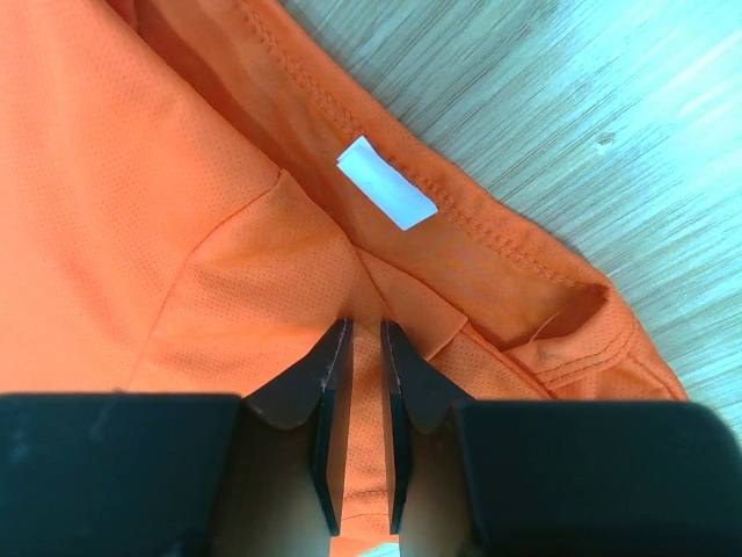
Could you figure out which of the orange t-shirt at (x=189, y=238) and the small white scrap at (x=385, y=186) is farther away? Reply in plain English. My answer is the orange t-shirt.
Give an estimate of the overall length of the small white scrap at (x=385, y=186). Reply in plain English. My estimate is 0.030 m.
